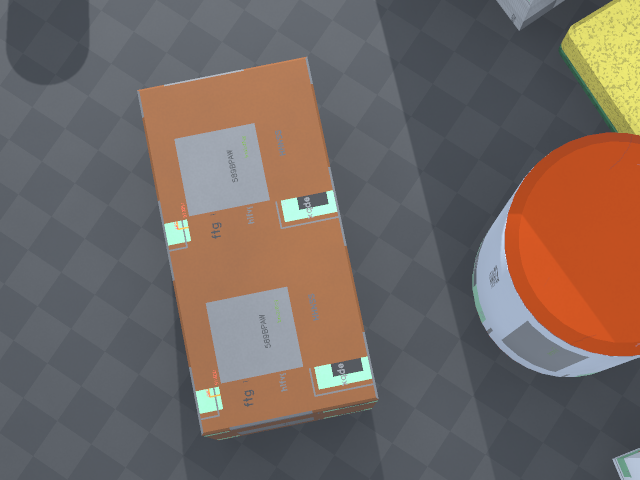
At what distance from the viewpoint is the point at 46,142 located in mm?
573

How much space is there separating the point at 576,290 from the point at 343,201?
14.1cm

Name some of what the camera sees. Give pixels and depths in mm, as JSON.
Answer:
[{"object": "box", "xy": [257, 250], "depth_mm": 485}]

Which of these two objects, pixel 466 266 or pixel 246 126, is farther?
pixel 466 266

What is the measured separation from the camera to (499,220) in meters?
0.491

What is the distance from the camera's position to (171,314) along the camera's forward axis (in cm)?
56.1

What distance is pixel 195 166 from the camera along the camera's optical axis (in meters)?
0.489

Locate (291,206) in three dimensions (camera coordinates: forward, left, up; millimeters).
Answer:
(487, 10, 12)

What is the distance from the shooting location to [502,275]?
47.1cm

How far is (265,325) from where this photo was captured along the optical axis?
480 mm

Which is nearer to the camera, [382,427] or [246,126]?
[246,126]

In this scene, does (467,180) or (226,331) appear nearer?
(226,331)

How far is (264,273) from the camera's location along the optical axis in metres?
0.483

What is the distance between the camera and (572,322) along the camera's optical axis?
1.475 ft

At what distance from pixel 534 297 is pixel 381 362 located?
11.9 cm

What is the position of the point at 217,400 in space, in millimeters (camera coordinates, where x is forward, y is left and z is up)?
(476, 35, -54)

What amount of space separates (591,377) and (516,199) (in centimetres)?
12.6

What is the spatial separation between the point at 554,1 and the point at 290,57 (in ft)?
0.360
